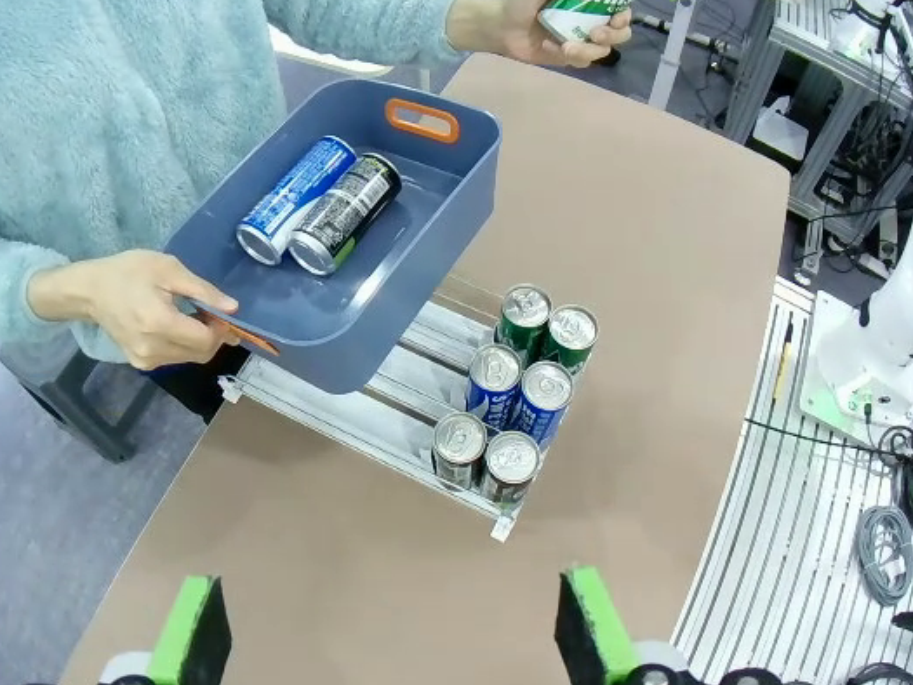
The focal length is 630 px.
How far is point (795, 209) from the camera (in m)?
1.76
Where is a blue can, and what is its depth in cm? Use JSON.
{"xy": [265, 232], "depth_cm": 52.2}
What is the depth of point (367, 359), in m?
0.50
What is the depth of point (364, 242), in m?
0.56
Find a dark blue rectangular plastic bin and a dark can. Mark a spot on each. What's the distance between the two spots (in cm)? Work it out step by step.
Dark blue rectangular plastic bin: at (346, 341), depth ~ 45.5 cm
Dark can: at (324, 240), depth ~ 51.2 cm
Offset in the image plane ~ 9.3 cm
Depth offset = 51.2 - 45.5 = 5.7 cm
Straight-line distance = sqrt(offset in the image plane**2 + depth offset**2) = sqrt(9.3**2 + 5.7**2) = 10.9 cm
